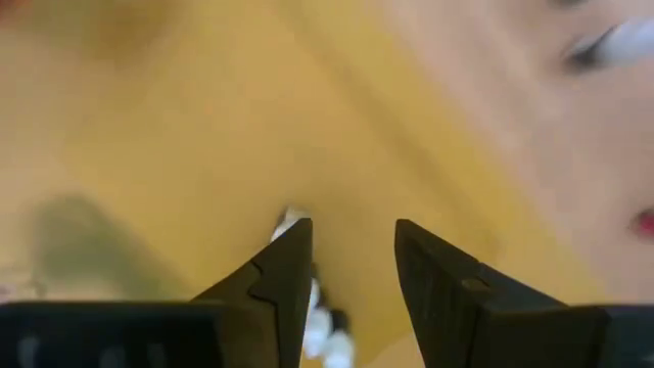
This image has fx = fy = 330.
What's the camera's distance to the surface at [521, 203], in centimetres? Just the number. 19.8
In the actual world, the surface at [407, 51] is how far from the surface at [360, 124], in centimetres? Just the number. 4.7
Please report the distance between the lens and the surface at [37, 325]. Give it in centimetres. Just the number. 3.4
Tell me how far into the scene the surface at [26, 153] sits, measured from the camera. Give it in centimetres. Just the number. 19.0
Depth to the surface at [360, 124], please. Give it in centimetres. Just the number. 18.9
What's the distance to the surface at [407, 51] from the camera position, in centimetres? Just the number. 18.2
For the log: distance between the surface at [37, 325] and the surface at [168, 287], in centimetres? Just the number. 19.1
